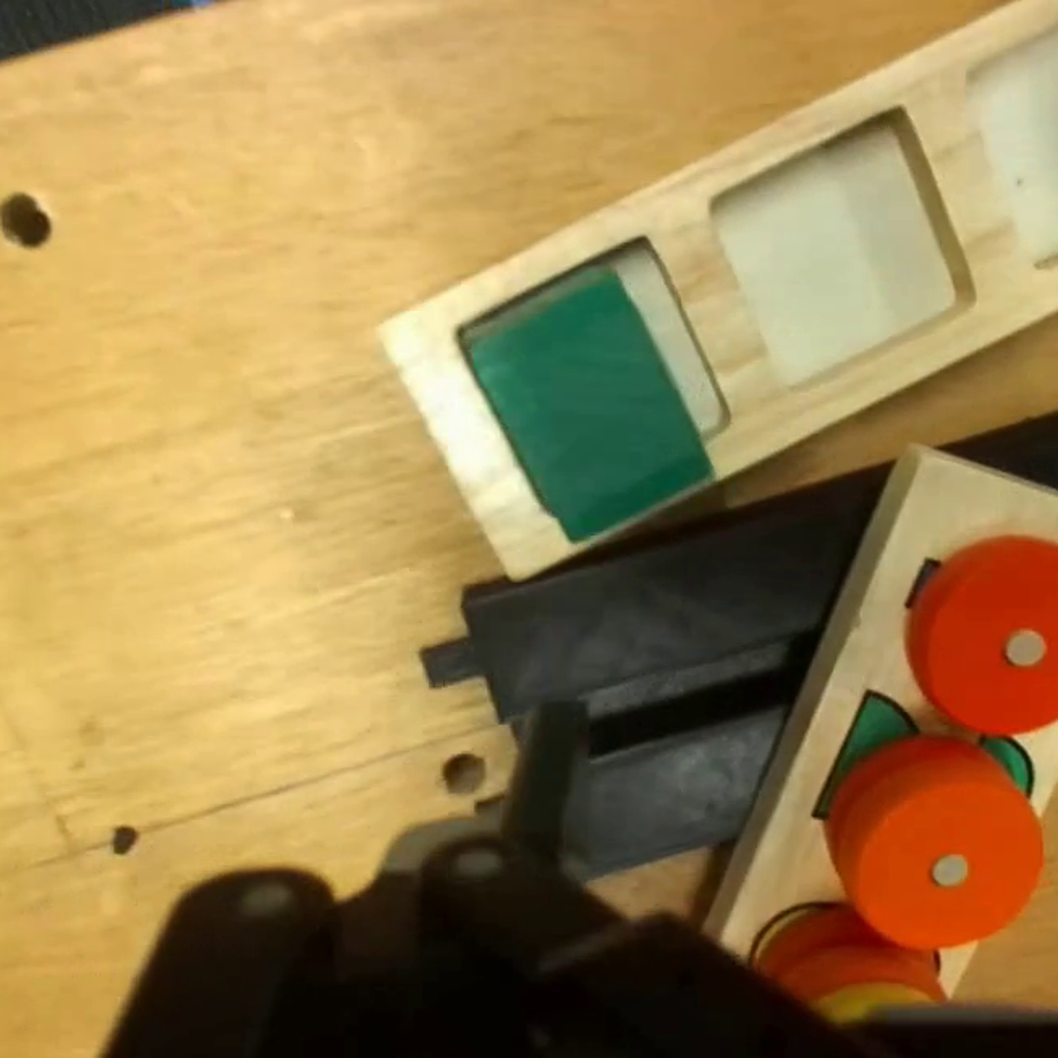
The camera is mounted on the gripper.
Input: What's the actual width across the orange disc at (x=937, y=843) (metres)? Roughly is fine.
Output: Something like 0.04 metres.
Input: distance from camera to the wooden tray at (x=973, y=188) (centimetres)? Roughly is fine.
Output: 22 centimetres or so.
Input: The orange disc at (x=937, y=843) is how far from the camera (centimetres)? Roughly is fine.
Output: Close to 21 centimetres.
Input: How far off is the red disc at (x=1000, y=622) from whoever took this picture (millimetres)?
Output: About 209 millimetres from the camera.
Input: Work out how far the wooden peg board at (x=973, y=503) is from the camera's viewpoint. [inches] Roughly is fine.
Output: Roughly 8 inches.
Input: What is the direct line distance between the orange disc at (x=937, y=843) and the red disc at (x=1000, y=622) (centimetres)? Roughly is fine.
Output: Around 4 centimetres.
